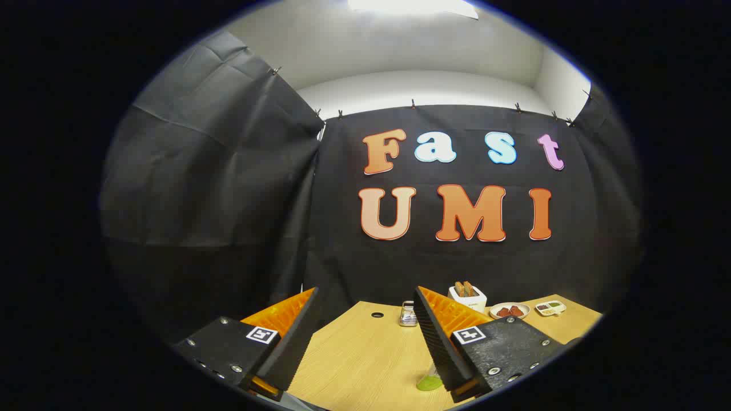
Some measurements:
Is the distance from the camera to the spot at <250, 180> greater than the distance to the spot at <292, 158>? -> no
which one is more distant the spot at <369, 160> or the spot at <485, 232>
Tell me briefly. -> My answer is the spot at <369, 160>.
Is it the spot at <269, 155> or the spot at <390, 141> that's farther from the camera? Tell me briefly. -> That would be the spot at <390, 141>.
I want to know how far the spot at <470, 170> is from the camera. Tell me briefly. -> I'd estimate 33.3 inches.
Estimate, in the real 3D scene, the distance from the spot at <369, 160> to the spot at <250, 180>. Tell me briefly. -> I'd say 26.3 inches.
